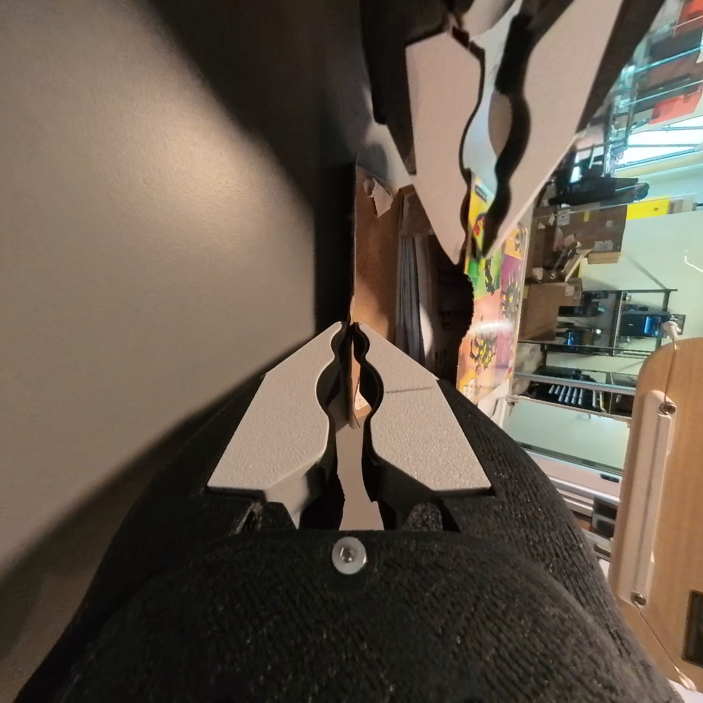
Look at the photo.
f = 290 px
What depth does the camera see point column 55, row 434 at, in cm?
7.7 cm
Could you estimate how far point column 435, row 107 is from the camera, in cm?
11.0 cm
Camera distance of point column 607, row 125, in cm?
382.6 cm
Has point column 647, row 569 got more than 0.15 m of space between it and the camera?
yes
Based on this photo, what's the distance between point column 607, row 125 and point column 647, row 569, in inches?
221.4 in
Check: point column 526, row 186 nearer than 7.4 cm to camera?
no
